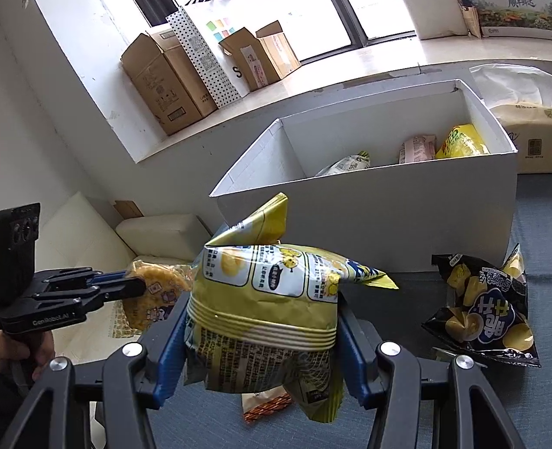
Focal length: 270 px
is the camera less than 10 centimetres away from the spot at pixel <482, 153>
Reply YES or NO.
NO.
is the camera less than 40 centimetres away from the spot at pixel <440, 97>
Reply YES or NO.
YES.
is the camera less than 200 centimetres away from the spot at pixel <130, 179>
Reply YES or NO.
YES.
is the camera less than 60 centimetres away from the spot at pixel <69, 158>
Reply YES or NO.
NO.
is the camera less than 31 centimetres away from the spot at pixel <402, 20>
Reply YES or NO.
NO.
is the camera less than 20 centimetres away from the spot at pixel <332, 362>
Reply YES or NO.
YES.
